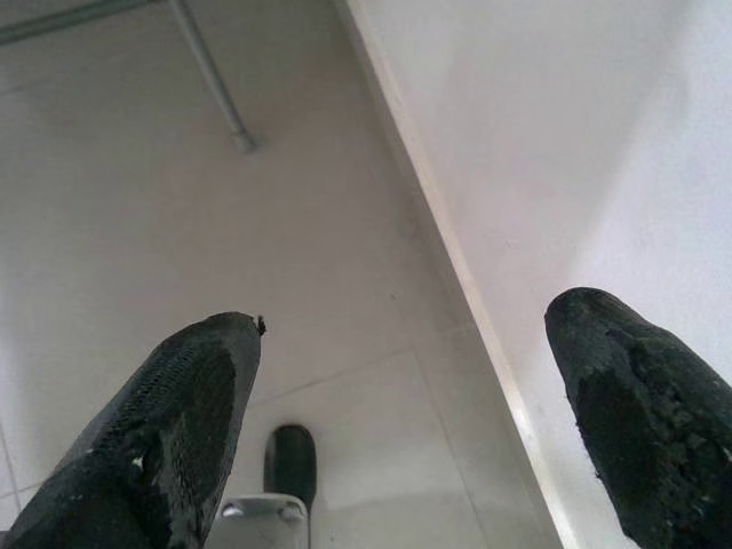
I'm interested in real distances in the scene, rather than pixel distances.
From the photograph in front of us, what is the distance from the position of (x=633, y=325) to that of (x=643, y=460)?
0.021 meters

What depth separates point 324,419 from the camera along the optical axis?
0.647m

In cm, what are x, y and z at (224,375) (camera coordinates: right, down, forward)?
(-2.4, 1.8, 7.9)

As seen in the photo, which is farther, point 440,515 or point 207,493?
point 440,515

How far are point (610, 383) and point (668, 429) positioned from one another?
0.041 feet

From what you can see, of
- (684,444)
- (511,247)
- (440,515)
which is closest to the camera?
(684,444)

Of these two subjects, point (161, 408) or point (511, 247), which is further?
point (511, 247)

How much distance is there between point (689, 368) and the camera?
0.218 feet

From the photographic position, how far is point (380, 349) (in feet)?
2.221

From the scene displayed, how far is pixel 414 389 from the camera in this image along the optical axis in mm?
658

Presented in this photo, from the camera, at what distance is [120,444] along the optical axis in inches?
2.29

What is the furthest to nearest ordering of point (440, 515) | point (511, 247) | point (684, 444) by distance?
point (440, 515) → point (511, 247) → point (684, 444)

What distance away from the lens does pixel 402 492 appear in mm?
633

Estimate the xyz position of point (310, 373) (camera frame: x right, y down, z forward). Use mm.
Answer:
(-79, 152, 666)

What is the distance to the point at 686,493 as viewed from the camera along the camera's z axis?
6.1 cm

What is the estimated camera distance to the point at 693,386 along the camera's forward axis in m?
0.064

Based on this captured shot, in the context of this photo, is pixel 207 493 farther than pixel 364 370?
No

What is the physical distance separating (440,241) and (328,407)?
28.9cm

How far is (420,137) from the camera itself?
0.590 m

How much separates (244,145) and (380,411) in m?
0.460

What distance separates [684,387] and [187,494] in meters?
0.071

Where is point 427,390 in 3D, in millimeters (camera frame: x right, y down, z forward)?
(88, 175, 659)

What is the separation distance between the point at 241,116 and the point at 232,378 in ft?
2.445
